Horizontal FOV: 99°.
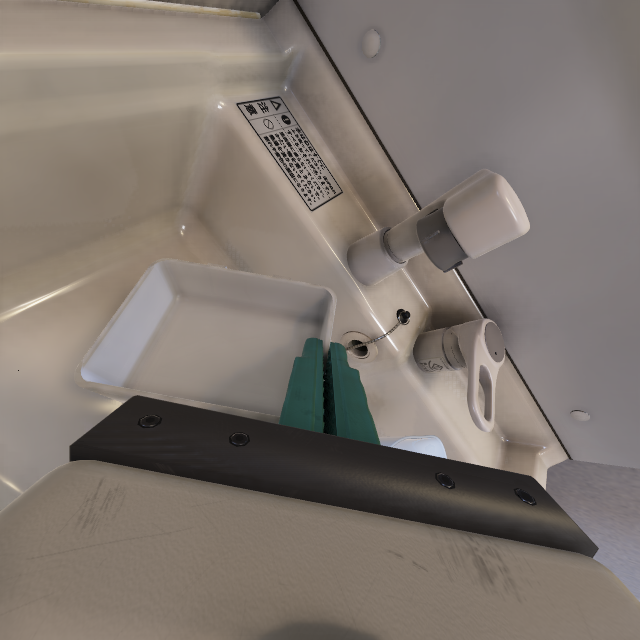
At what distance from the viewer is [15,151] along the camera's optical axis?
0.508 ft

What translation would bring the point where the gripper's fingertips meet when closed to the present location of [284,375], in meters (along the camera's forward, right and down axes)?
(0.013, -0.027, 0.015)

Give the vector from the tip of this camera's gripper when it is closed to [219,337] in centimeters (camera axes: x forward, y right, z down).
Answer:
(2.5, -7.9, -1.1)

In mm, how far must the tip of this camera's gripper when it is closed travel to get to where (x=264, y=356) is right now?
47

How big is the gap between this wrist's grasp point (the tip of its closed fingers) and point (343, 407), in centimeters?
7.9

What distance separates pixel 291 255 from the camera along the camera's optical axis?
0.282 metres

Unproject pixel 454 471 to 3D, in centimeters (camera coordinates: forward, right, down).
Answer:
(7.0, 3.5, 3.9)

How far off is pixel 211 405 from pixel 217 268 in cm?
10.0

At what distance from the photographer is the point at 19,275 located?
22.0 cm

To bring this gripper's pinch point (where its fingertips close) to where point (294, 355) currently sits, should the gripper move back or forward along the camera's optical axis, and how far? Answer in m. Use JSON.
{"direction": "forward", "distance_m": 0.022}

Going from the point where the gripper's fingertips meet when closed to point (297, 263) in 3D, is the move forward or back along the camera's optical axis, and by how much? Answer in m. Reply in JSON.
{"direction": "forward", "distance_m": 0.100}

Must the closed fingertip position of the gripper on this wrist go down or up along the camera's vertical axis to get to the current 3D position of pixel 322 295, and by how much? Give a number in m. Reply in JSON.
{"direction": "up", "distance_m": 0.043}

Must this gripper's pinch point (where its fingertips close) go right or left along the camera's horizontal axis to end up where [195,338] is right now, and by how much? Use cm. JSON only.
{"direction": "left", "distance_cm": 9.6}

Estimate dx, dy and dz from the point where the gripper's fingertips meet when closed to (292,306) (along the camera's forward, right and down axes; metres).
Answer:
(0.032, -0.023, -0.036)

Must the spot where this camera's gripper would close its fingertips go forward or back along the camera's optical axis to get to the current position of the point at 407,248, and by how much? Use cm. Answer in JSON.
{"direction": "forward", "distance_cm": 4.5}

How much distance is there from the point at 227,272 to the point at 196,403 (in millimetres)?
95

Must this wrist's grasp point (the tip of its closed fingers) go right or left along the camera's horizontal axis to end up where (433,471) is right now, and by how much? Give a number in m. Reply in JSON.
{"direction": "right", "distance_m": 0.027}

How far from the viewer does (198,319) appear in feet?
0.708

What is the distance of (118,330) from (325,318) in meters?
0.135

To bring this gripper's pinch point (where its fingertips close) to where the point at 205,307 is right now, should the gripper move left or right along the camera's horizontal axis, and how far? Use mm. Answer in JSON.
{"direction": "left", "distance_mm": 95}
